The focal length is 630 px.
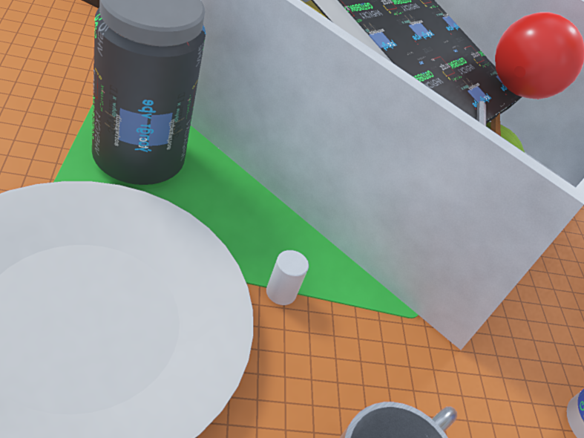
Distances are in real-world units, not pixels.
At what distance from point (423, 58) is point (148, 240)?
27.0 centimetres

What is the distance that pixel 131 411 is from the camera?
1.281ft

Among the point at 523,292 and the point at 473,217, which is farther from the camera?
the point at 523,292

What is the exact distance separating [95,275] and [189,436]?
0.145m

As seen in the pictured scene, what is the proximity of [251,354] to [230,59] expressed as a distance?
0.242 metres

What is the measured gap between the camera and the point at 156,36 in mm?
425

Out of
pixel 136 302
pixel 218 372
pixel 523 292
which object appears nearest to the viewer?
pixel 218 372

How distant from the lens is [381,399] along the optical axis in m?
0.451

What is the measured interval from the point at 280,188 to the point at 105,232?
0.515 ft

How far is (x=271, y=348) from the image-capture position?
17.99 inches

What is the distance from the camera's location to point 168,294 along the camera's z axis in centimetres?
45.9

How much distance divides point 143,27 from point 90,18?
0.298 m

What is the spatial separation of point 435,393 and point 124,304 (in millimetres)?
236

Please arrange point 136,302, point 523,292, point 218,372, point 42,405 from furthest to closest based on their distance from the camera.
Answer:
point 523,292 > point 136,302 > point 218,372 > point 42,405

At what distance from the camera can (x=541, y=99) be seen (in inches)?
26.16

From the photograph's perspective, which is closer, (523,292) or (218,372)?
(218,372)

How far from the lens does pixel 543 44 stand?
1.758ft

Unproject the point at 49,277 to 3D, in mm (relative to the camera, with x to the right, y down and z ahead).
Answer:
(-172, 41, 444)

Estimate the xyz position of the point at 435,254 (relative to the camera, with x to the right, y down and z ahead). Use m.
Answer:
(0.107, 0.026, 0.470)

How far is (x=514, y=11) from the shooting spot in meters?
0.642

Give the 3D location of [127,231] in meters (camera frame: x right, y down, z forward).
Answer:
(-0.127, 0.010, 0.481)

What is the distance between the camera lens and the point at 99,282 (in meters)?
0.451
